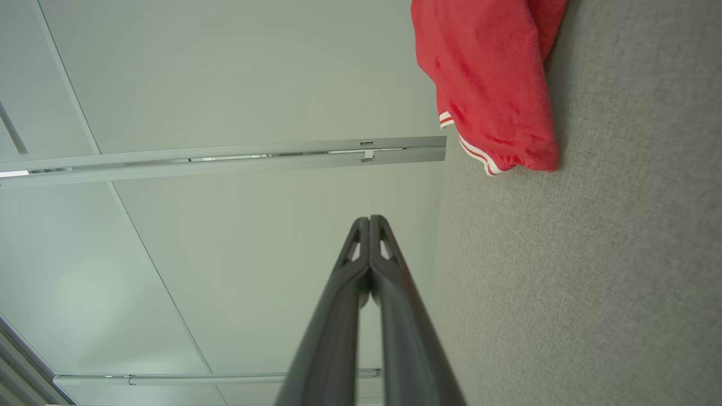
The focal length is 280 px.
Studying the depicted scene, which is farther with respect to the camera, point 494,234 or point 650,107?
point 494,234

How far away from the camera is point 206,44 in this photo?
0.511 meters

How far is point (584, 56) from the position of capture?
0.131m

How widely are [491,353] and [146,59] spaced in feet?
2.365

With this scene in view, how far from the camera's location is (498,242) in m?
0.219

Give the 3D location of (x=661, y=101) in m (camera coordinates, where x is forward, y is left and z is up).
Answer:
(0.102, -0.118, 0.039)

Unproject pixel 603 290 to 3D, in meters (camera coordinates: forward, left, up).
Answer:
(0.135, -0.122, -0.045)

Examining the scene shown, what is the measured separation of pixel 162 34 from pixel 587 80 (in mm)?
655

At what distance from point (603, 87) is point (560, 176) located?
0.049 meters

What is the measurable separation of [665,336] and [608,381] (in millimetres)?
45

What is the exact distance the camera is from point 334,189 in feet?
2.175

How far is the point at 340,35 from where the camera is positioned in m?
0.526

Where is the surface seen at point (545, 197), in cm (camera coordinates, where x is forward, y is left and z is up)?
(16.7, -11.2, 0.2)

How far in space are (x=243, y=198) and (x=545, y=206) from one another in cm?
62.9

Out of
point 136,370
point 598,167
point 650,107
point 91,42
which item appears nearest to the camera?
point 650,107

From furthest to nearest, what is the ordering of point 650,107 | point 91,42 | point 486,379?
point 91,42
point 486,379
point 650,107

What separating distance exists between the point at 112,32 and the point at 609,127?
0.743 m

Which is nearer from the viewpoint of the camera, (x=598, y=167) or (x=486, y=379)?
(x=598, y=167)

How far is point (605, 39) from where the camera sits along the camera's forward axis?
0.394ft

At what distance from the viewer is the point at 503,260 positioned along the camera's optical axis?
0.706 feet

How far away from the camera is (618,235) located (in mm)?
125

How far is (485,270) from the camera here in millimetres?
243

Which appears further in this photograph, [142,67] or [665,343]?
[142,67]
